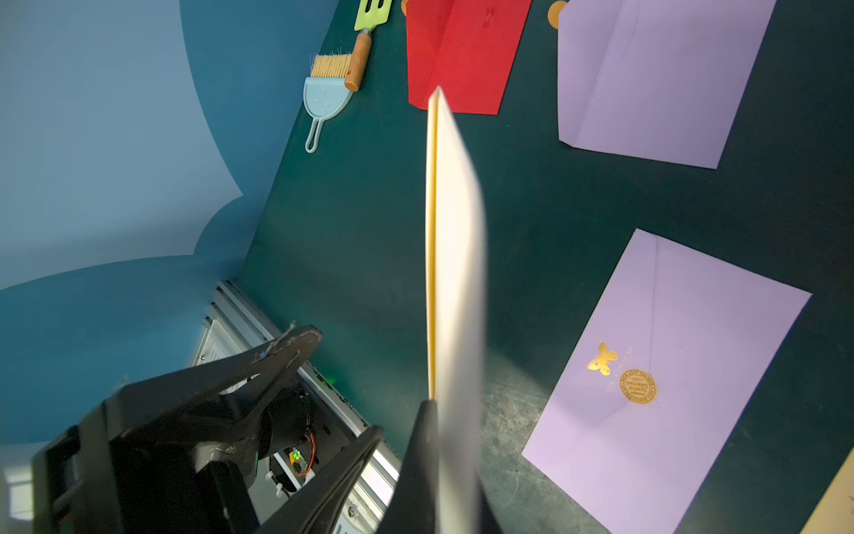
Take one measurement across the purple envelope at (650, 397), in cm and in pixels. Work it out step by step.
True size ≈ 22.0 cm
Endpoints: (589, 512), (723, 261)
Size in pixels = √((723 − 589)² + (512 − 261)²) = 285 px
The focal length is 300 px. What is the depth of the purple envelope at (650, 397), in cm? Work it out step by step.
Distance from the camera = focal length × true size ÷ size in pixels = 300 × 22.0 ÷ 285 = 23.2 cm
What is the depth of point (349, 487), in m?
0.133
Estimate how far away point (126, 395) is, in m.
0.113
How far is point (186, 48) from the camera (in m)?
0.427
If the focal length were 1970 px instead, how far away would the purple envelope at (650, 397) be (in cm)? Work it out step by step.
Distance from the camera = focal length × true size ÷ size in pixels = 1970 × 22.0 ÷ 285 = 152.1 cm
